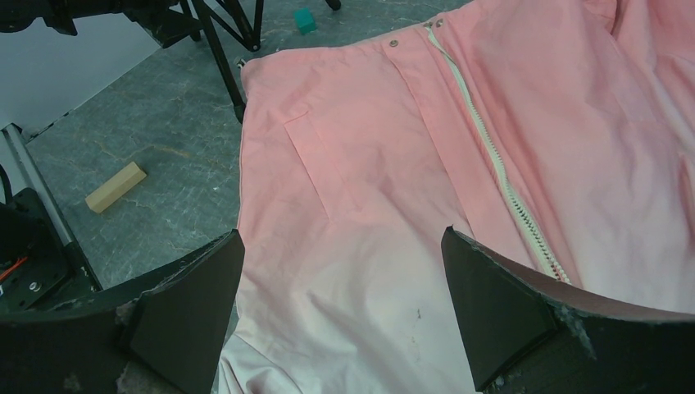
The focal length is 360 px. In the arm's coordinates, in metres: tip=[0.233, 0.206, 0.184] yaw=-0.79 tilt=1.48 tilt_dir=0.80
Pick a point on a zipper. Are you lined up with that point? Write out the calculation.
Zipper: pixel (492, 155)
Where the gripper would land if lowered vertically: (387, 329)
Error right in the image: about 0.110 m
Error up in the image: about 0.150 m
Image right, in the arm's axes = (cos(yaw), sin(yaw)) = (cos(-0.79), sin(-0.79)) = (0.704, -0.710)
Image up, in the arm's axes = (-sin(yaw), cos(yaw)) = (0.710, 0.704)
Move = error right * image right + error up * image up = 0.110 * (0.704, -0.710) + 0.150 * (0.710, 0.704) = (0.184, 0.027) m
New position = tip + move = (0.233, 0.206) + (0.184, 0.027) = (0.417, 0.233) m
Distance to move = sqrt(0.184^2 + 0.027^2) = 0.186 m
Lined up (within 0.02 m)? 0.186 >= 0.02, so no
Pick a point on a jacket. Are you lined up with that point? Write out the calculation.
Jacket: pixel (370, 163)
Where the gripper would land if lowered vertically: (387, 329)
Error right in the image: about -0.009 m
Error up in the image: about 0.172 m
Image right, in the arm's axes = (cos(yaw), sin(yaw)) = (cos(-0.79), sin(-0.79)) = (0.704, -0.710)
Image up, in the arm's axes = (-sin(yaw), cos(yaw)) = (0.710, 0.704)
Move = error right * image right + error up * image up = -0.009 * (0.704, -0.710) + 0.172 * (0.710, 0.704) = (0.116, 0.127) m
New position = tip + move = (0.233, 0.206) + (0.116, 0.127) = (0.349, 0.333) m
Distance to move = sqrt(0.116^2 + 0.127^2) = 0.172 m
Lined up (within 0.02 m)? 0.172 >= 0.02, so no
